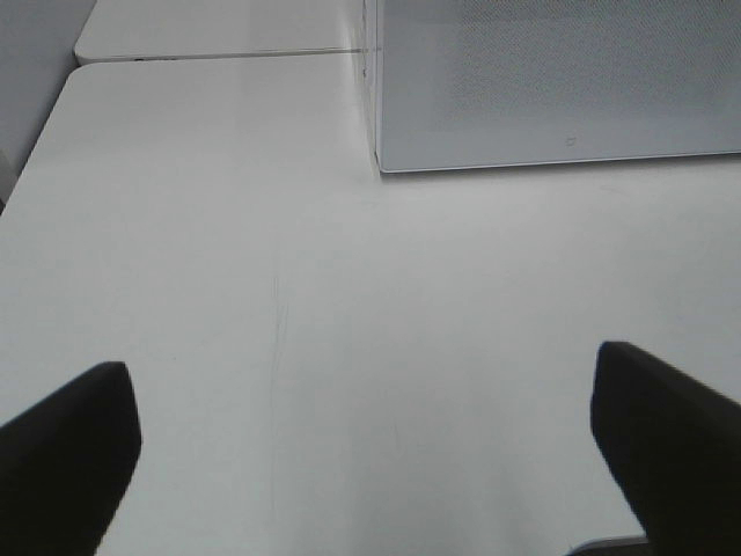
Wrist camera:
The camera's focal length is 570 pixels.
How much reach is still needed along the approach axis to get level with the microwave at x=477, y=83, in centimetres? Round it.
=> 38 centimetres
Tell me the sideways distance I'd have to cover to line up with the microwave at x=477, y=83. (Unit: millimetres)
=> 95 millimetres right
